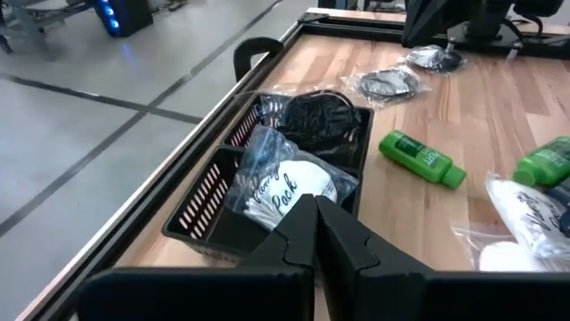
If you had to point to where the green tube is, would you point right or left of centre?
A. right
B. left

A. right

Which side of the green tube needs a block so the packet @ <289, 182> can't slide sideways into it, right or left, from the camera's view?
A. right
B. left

B. left

